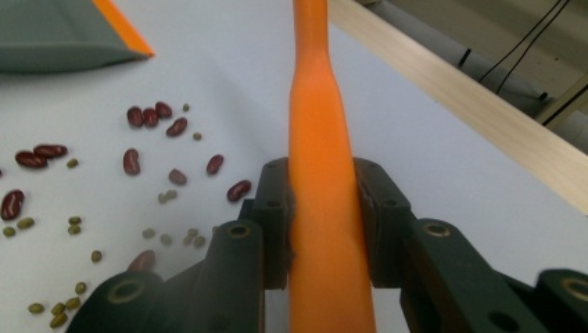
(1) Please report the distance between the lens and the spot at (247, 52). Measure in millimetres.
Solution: ~254 mm.
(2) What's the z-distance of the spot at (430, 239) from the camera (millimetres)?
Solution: ~66 mm.
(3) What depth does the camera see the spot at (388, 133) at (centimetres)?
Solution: ~21.5 cm.
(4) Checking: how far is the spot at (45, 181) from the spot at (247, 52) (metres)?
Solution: ~0.169 m.
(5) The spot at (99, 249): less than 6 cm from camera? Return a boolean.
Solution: False
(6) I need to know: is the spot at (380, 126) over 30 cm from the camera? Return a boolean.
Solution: False
